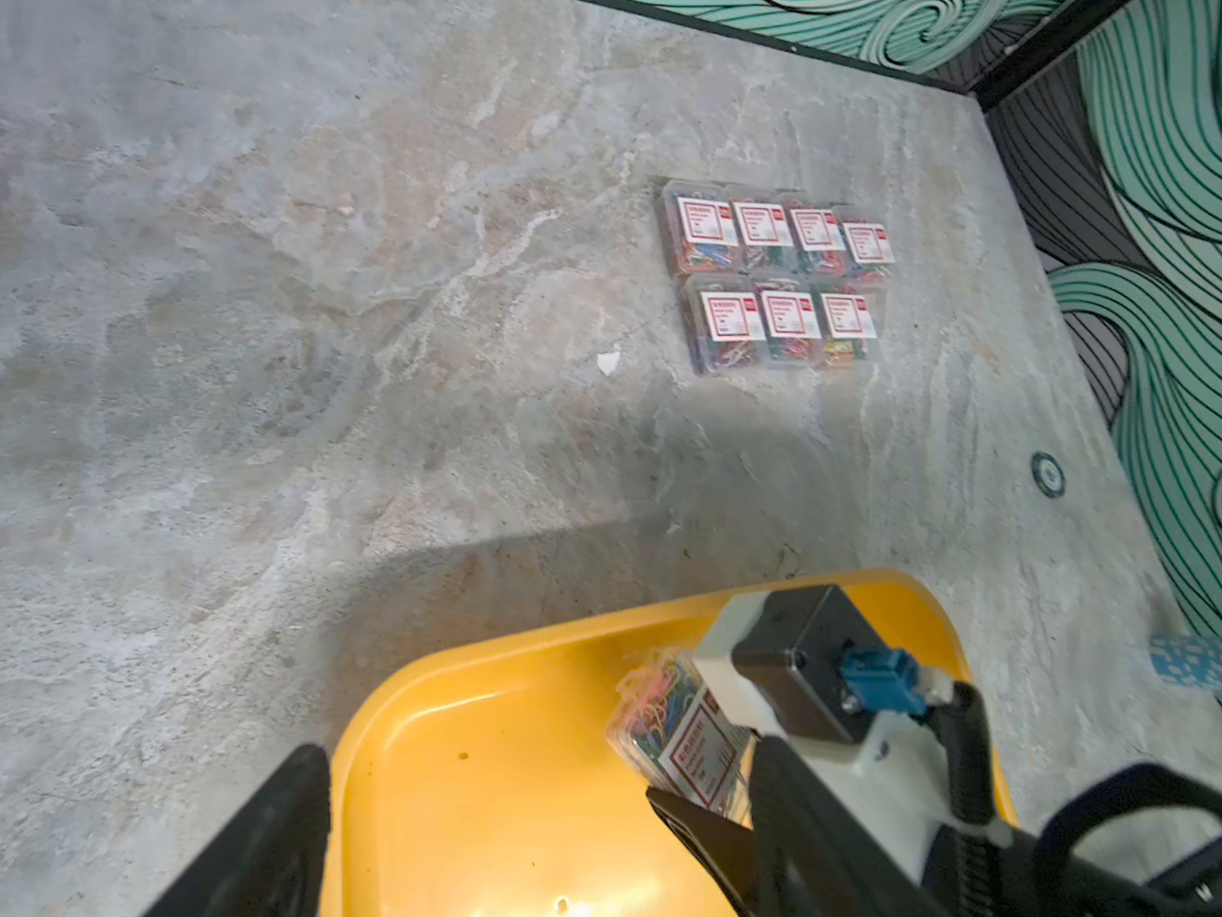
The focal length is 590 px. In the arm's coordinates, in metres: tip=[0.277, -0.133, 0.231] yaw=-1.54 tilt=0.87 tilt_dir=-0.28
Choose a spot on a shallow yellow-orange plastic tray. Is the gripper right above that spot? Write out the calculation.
Shallow yellow-orange plastic tray: pixel (494, 832)
Where the gripper would land: (408, 698)
Offset right in the image ≈ 0.055 m
Offset up in the image ≈ -0.062 m
Image right, in the arm's axes = (cos(yaw), sin(yaw)) = (cos(-1.54), sin(-1.54)) = (0.031, -1.000)
Image up, in the arm's axes = (-sin(yaw), cos(yaw)) = (1.000, 0.031)
Move = offset right * image right + offset up * image up = 0.055 * (0.031, -1.000) + (-0.062) * (1.000, 0.031) = (-0.060, -0.057) m
Goal = tip + move = (0.277, -0.133) + (-0.060, -0.057) = (0.217, -0.190) m
Distance to move = sqrt((-0.060)^2 + (-0.057)^2) = 0.083 m
Lined up (within 0.02 m)? 0.083 >= 0.02, so no
